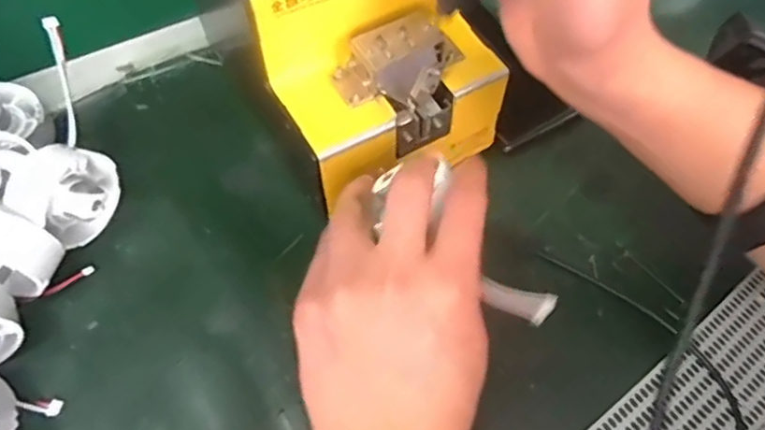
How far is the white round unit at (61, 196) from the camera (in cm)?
33.6
